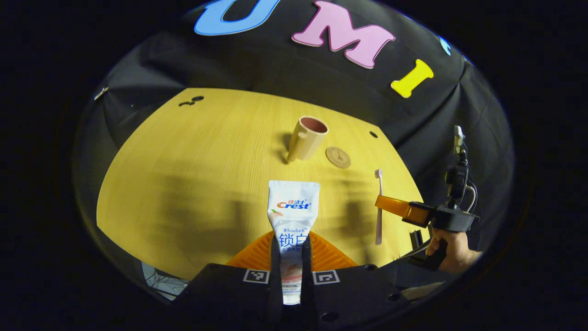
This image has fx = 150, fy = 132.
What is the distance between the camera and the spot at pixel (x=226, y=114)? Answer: 0.418 m
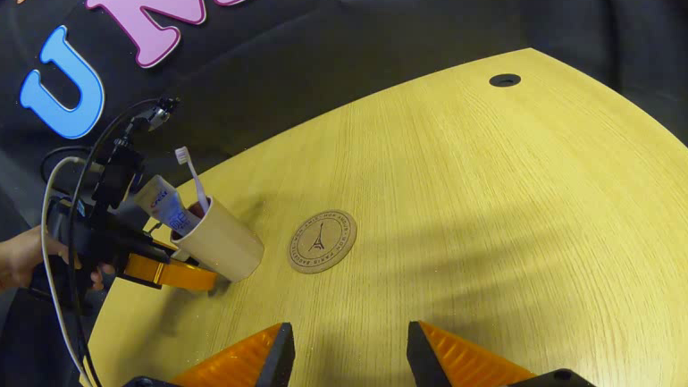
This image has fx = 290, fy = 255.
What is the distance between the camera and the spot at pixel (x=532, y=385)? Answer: 0.060 m
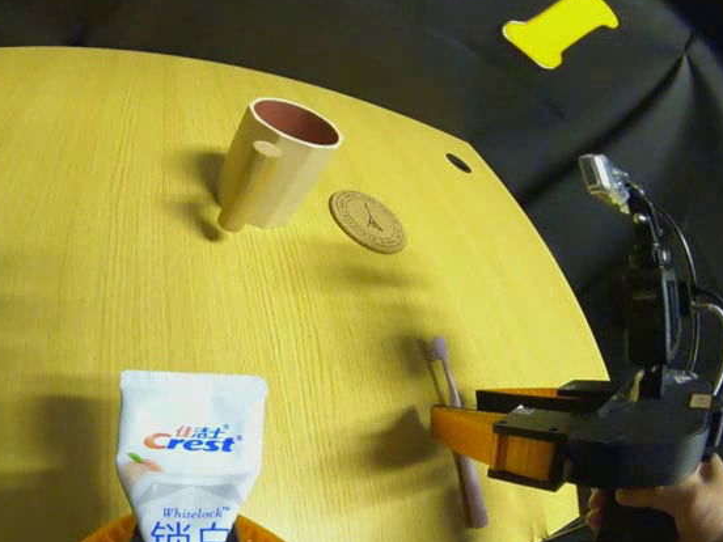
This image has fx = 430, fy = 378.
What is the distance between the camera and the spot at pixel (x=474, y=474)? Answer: 0.316 m
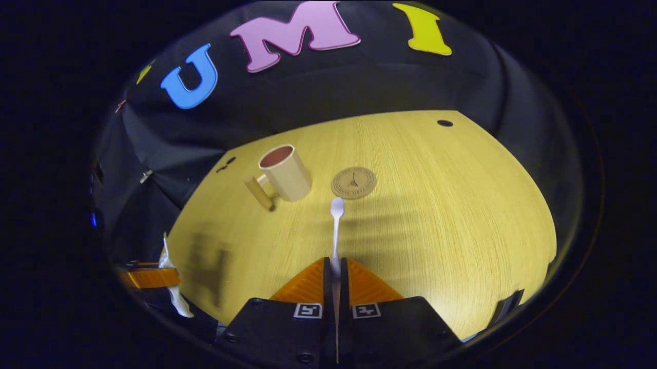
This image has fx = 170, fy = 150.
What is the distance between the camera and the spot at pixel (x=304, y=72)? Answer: 0.379 m
